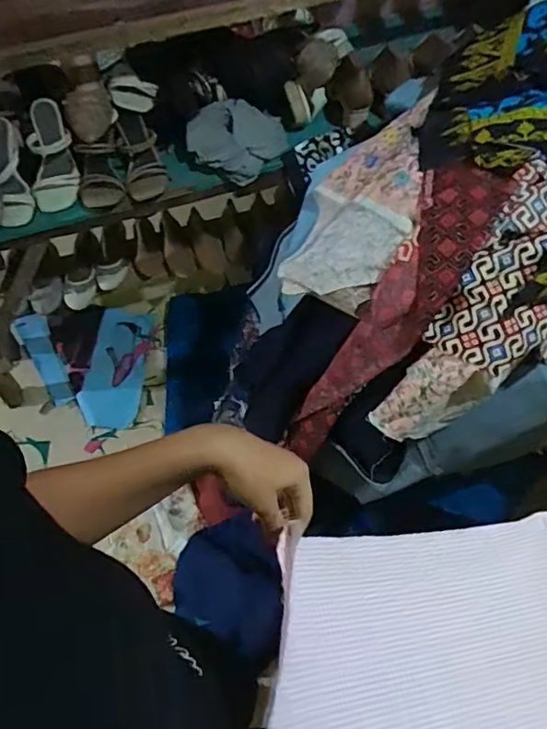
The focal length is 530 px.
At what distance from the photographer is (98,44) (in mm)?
994

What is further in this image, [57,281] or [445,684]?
[57,281]

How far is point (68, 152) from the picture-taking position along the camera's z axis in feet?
3.576

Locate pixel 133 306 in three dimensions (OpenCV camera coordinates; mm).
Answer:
(-464, -190, 1767)

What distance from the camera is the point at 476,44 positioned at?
2.940 feet

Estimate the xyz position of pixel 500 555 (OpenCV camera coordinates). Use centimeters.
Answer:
(25.9, 21.8, 61.1)

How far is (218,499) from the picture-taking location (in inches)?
54.98

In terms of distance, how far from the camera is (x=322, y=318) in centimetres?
91.7

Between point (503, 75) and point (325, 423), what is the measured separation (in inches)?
24.04

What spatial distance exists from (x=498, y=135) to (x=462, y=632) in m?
0.657

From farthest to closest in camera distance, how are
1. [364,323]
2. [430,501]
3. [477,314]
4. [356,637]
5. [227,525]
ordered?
[227,525]
[430,501]
[364,323]
[477,314]
[356,637]

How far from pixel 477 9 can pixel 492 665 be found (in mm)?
1278

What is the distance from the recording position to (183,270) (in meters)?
1.487

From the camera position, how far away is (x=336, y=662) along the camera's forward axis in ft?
1.628

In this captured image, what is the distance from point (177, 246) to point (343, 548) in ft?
3.886

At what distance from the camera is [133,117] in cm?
113.5

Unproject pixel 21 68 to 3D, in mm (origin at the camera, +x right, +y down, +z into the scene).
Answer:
(-510, -600, 1084)

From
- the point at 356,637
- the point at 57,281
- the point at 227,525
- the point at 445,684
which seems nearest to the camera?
the point at 356,637

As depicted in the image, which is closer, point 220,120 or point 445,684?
point 445,684

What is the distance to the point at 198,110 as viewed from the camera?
1.166 meters

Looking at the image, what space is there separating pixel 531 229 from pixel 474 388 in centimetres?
23.0

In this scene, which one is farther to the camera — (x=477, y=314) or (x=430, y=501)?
(x=430, y=501)

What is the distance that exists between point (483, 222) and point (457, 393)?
24.6 centimetres
